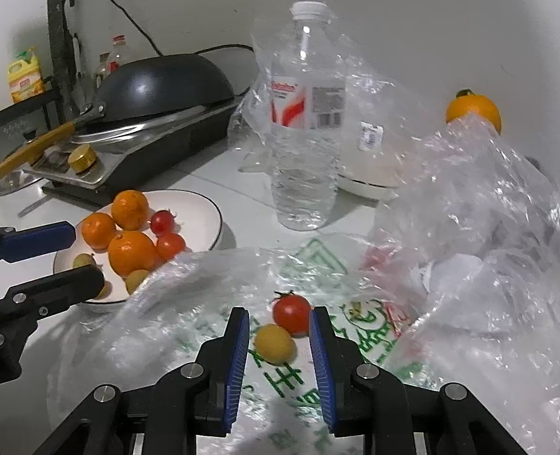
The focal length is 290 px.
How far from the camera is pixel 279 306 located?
0.639 ft

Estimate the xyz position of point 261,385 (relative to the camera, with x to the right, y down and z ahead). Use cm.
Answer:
(-1.2, 10.0, 16.6)

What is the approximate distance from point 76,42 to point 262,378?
1227mm

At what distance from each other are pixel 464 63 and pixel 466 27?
0.07 meters

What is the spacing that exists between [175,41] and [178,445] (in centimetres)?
82.8

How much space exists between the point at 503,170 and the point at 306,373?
0.18 m

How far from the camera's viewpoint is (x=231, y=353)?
0.09 meters

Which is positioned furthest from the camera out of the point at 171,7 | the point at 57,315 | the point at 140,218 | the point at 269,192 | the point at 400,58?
the point at 171,7

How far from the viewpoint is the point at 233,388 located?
0.249 feet

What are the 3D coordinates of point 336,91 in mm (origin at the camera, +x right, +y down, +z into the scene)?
(49, -118, 233)

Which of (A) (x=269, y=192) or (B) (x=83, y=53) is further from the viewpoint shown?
(B) (x=83, y=53)

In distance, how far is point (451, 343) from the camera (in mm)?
162

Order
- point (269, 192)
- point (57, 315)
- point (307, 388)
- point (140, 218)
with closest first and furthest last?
point (307, 388) → point (57, 315) → point (140, 218) → point (269, 192)

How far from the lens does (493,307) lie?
0.15 m

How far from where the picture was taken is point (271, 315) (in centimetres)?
21.4

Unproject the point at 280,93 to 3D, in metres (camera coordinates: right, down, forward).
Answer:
(0.000, -0.118, 0.240)

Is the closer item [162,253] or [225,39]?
[162,253]

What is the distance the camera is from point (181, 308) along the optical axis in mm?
192

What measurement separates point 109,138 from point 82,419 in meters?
0.43

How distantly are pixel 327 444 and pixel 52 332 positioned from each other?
23.6 centimetres

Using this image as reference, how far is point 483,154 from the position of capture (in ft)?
0.53

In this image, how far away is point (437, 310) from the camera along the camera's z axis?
15.8cm

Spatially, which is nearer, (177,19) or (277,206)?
(277,206)
